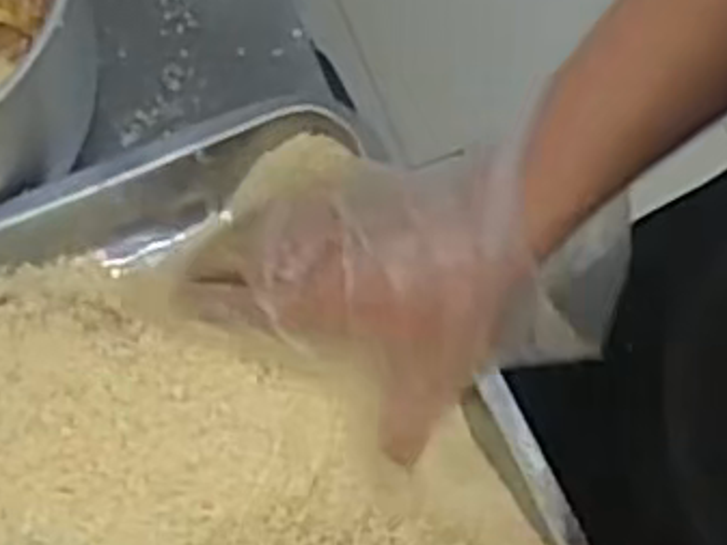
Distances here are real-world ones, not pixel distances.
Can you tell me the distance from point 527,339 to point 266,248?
122 millimetres

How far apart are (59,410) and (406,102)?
4.177 feet

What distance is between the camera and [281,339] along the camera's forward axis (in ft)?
1.716

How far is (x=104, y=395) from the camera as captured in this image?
526 millimetres

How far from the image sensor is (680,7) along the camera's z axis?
0.428 meters

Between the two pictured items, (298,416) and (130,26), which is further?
(130,26)

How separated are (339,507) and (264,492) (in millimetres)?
35

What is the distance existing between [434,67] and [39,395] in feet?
4.347

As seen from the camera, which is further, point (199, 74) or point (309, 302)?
point (199, 74)

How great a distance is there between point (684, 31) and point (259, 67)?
25.7 centimetres

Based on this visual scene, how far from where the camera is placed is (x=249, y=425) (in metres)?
0.531

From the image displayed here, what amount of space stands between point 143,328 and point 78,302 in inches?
1.35

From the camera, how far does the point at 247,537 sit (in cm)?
53.0

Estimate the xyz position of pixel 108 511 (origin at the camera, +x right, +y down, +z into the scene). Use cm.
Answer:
(-11.4, 10.7, 52.9)

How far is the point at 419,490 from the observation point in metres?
0.523

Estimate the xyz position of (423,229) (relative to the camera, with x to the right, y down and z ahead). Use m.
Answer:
(0.023, -0.016, 0.484)

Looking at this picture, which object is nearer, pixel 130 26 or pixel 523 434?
pixel 523 434

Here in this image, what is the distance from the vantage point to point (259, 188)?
585 millimetres

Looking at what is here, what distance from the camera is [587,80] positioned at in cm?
44.8

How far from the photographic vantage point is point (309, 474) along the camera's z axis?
533 millimetres

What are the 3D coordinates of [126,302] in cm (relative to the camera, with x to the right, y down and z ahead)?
(-10.9, 1.4, 55.3)
